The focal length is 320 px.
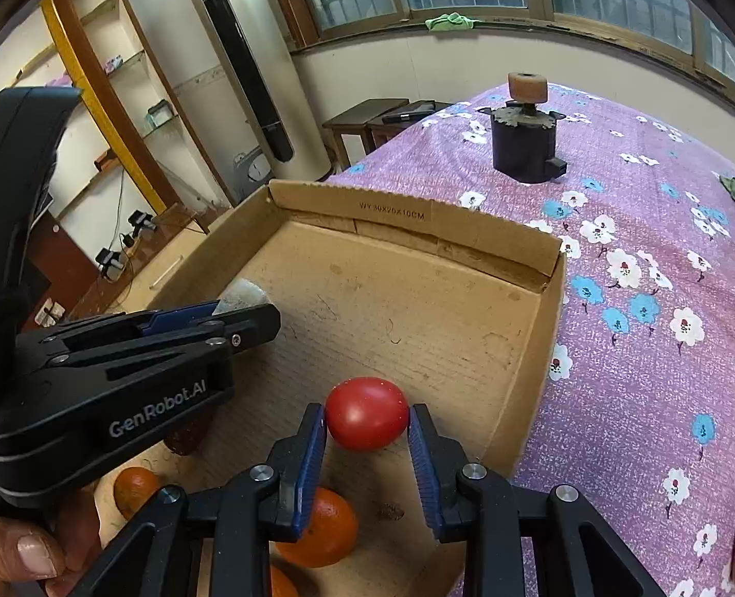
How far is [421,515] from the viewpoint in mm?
105

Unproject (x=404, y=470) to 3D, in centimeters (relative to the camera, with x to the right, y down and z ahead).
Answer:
(1.6, 7.2, 11.8)

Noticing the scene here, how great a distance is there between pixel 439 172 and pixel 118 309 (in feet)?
5.268

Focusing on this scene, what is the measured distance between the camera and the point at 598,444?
10.3 cm

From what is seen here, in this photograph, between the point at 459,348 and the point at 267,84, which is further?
the point at 267,84

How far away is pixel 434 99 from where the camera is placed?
123.3 cm

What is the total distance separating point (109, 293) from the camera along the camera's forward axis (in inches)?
48.09

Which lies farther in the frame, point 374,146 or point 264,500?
point 374,146

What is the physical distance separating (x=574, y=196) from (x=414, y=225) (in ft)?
0.473

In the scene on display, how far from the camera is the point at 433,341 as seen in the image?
0.505 feet

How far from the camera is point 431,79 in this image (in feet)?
3.798

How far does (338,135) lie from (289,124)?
16.99 inches

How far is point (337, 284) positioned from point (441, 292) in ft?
0.200

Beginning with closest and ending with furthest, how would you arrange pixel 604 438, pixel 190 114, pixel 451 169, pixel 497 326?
pixel 604 438
pixel 497 326
pixel 451 169
pixel 190 114

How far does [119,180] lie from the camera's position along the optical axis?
4.238ft

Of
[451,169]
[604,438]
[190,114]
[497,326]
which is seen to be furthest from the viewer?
[190,114]

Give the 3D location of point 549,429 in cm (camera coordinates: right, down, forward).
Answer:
(8.2, 5.6, 11.6)

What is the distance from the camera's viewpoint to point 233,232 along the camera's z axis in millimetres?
206

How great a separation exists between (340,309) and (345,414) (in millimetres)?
79

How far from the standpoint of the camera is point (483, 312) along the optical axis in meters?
0.159

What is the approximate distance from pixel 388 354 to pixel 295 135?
1.790m

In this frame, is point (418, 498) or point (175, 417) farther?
point (418, 498)

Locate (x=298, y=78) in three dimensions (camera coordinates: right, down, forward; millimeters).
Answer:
(-376, -1248, 1436)
